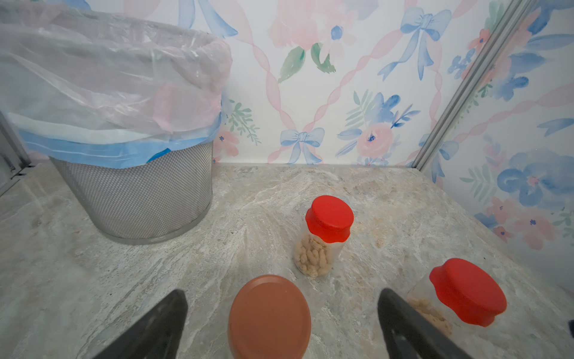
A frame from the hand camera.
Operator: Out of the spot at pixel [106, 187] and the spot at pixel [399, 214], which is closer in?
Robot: The spot at pixel [106, 187]
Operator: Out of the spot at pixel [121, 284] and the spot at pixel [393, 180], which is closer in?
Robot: The spot at pixel [121, 284]
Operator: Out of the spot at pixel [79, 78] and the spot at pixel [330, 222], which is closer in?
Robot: The spot at pixel [79, 78]
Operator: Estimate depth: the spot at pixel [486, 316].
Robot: 22.4 cm
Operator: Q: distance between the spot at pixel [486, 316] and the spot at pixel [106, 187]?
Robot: 47.9 cm
